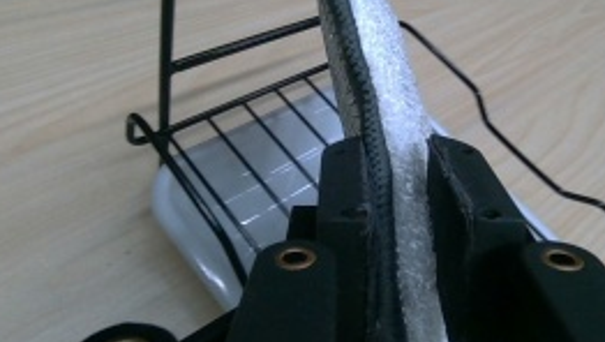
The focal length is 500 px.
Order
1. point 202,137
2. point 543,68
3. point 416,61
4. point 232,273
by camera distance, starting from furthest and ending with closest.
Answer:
point 543,68
point 416,61
point 202,137
point 232,273

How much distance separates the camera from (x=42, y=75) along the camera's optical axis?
0.796ft

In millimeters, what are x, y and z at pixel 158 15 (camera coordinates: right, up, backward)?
(-79, 87, -284)

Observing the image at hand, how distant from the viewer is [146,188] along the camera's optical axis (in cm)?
22.1

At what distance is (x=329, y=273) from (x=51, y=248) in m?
0.162

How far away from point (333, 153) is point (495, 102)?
0.795ft

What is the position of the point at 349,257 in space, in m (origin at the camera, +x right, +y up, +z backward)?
(0.008, -0.013, -0.079)

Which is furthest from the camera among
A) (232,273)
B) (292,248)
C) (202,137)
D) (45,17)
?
(45,17)

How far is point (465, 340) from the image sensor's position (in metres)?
0.080

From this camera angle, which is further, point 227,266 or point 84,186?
point 84,186

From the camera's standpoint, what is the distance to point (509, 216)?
0.076 m

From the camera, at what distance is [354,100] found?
4.93 inches

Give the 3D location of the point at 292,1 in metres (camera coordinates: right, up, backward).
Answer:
(-0.006, 0.110, -0.321)

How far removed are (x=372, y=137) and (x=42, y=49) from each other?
0.206 metres

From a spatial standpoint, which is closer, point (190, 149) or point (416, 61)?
point (190, 149)

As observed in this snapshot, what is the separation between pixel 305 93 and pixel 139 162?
0.086m

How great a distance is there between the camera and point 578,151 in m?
0.304

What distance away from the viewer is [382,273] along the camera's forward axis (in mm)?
90

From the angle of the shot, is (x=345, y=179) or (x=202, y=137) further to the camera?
(x=202, y=137)

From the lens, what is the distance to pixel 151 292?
197 mm

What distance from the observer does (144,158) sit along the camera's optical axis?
0.229 m

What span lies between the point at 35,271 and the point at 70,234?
0.017 m

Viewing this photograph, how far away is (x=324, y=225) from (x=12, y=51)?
22.7 centimetres
